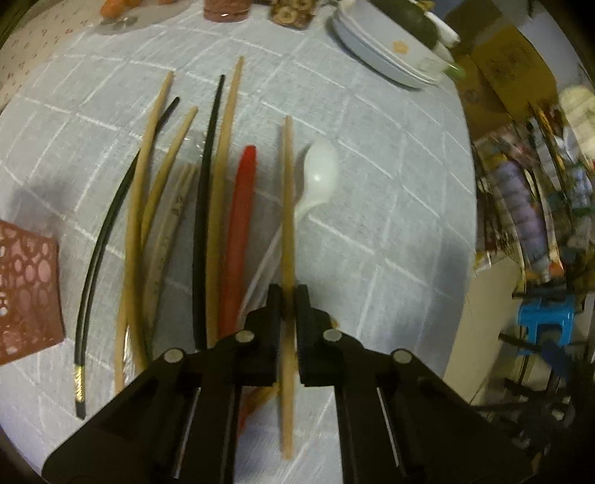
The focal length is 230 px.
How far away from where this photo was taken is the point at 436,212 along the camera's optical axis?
7.58 inches

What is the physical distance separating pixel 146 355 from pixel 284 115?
0.616ft

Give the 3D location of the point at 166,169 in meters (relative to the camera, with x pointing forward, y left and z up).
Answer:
(0.123, 0.075, 0.040)

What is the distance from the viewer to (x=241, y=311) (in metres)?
0.123

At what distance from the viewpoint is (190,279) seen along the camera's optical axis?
0.119 meters

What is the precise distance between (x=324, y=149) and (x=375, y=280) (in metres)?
0.098

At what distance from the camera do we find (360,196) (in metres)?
0.165

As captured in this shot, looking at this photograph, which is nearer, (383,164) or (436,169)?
(383,164)

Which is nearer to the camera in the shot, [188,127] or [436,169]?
[188,127]

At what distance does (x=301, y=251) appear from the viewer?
0.466ft

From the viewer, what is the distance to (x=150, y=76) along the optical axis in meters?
0.130

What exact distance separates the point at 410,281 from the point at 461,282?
0.091 m

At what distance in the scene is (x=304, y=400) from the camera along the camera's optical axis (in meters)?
0.123

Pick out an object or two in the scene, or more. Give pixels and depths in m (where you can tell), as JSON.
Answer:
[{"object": "grey checked tablecloth", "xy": [391, 223], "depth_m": 0.169}, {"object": "pink perforated basket", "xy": [26, 290]}, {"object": "white spoon", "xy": [319, 171], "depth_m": 0.136}, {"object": "red spoon", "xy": [240, 223], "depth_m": 0.131}]

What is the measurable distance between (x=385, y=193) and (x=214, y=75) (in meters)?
0.172

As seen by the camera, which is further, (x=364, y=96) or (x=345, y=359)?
(x=364, y=96)

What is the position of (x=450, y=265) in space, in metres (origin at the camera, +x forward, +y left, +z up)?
(0.187, -0.165, -0.031)

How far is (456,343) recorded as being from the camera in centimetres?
17.9
